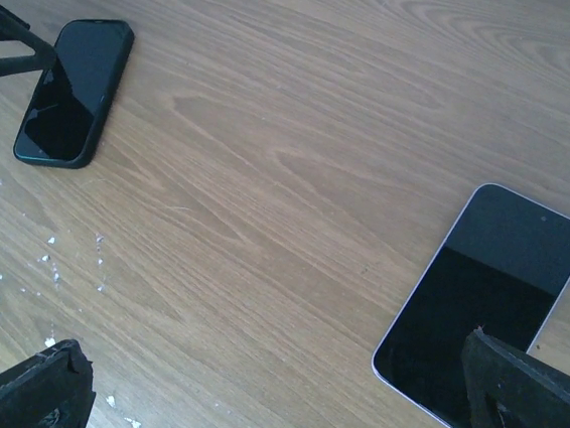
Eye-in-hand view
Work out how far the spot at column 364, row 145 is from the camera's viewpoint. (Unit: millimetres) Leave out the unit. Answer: 296
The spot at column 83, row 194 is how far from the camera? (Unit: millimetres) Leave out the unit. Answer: 325
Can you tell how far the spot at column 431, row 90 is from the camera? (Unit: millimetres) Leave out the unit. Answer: 302
